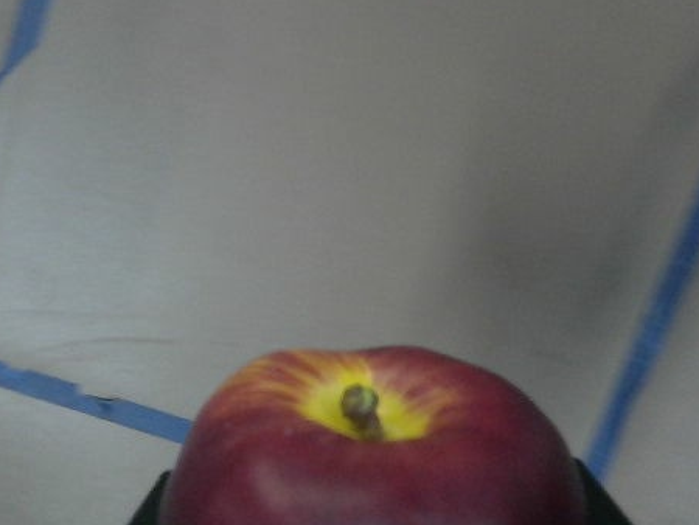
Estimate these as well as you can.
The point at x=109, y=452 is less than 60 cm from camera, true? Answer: yes
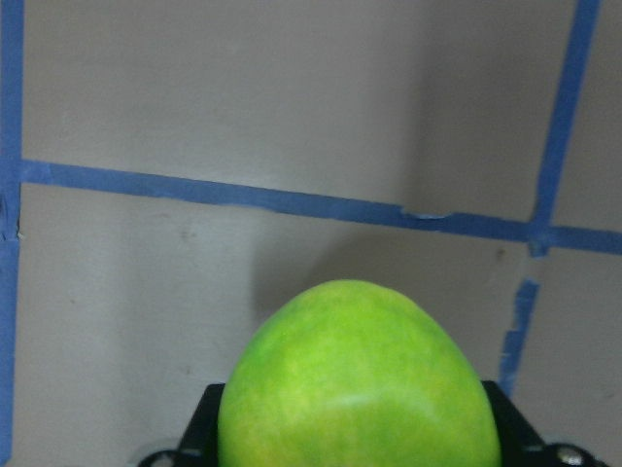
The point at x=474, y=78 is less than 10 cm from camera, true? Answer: no
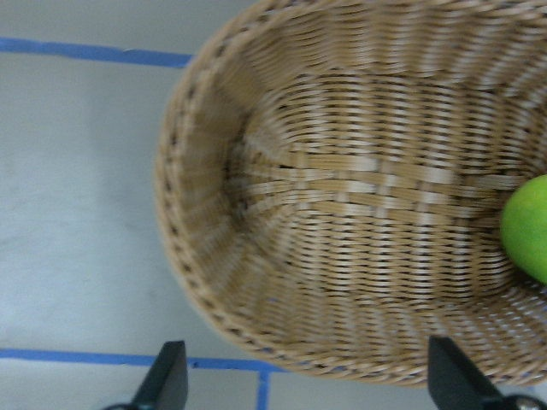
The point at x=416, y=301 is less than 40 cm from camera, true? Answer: yes
